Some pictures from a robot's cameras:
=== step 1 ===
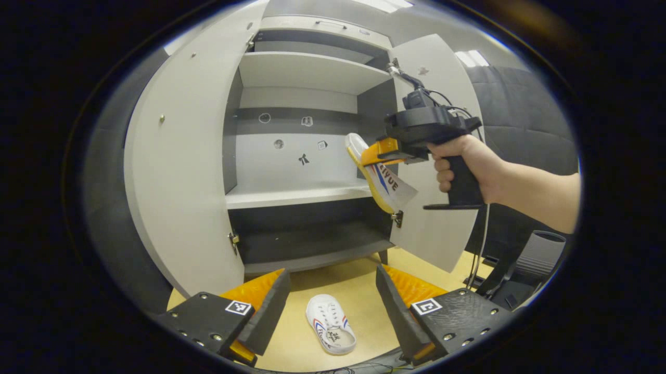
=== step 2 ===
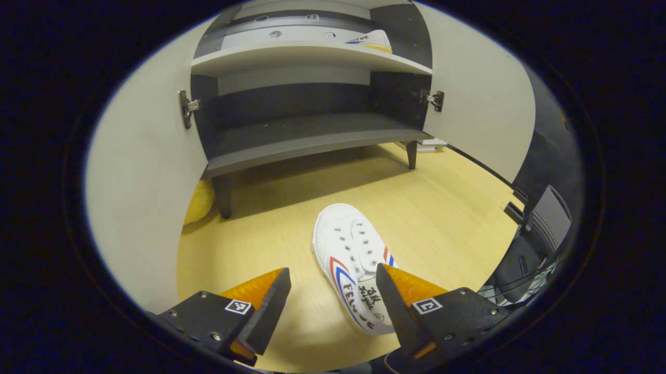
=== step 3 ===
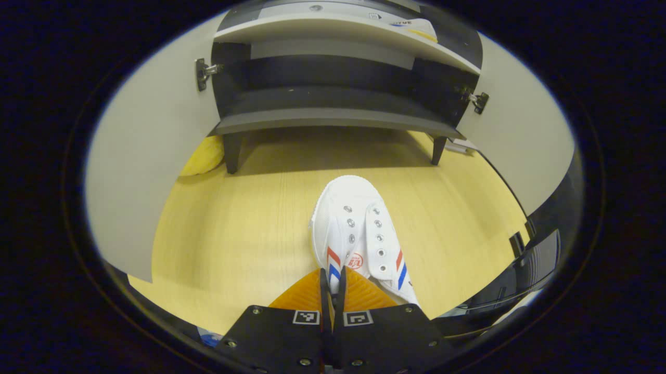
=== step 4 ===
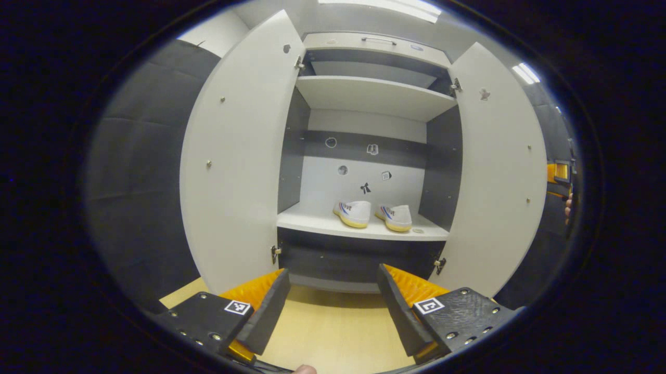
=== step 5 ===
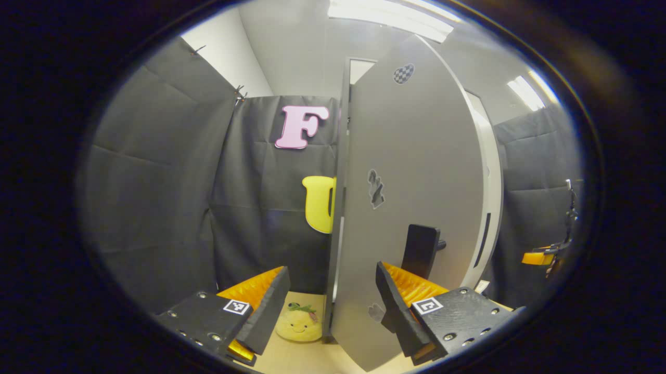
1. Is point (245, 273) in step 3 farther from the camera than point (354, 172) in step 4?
no
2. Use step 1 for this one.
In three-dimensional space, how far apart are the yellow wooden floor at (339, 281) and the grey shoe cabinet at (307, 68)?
approx. 0.771 metres
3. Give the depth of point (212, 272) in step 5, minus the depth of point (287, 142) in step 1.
-0.241 metres
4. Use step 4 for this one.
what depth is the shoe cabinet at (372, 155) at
approx. 0.647 metres
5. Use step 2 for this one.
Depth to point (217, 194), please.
approx. 0.238 metres
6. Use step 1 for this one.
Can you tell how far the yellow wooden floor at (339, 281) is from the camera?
approx. 0.448 metres
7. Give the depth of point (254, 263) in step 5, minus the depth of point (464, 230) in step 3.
0.143 metres
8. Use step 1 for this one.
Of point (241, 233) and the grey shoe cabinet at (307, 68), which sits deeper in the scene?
point (241, 233)
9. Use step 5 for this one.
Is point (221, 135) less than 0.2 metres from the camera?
no
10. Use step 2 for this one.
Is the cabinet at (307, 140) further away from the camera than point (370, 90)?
no
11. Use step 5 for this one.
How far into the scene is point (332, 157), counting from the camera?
approx. 0.431 metres
